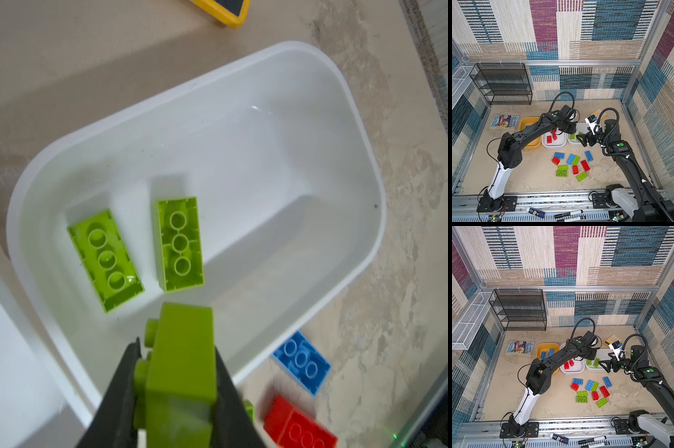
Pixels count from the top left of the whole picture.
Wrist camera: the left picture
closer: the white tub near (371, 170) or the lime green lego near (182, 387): The lime green lego
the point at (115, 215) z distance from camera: 18 cm
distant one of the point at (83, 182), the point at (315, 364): The point at (315, 364)
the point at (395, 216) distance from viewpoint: 34 cm
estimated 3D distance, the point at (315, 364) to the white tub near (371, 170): 16 cm
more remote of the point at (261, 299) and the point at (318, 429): The point at (318, 429)
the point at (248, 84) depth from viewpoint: 19 cm
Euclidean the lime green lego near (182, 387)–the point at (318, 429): 25 cm
